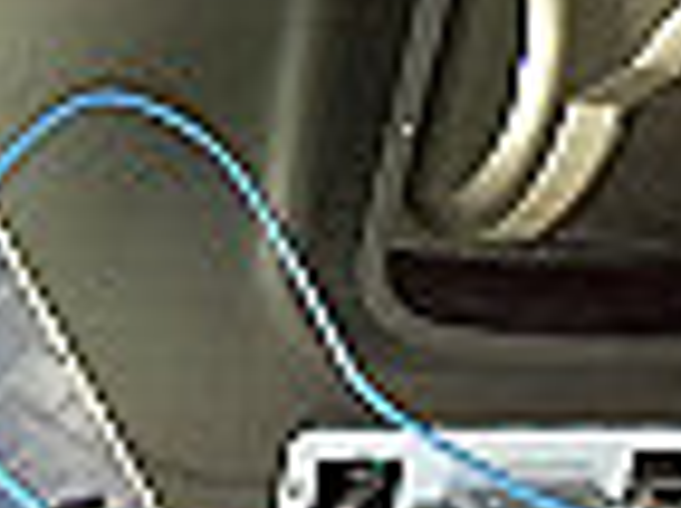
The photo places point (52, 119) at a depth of twenty-nine centimetres.
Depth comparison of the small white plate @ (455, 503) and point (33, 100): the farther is the small white plate @ (455, 503).
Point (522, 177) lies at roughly twenty-seven centimetres from the camera.
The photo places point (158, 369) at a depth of thirty-three centimetres.
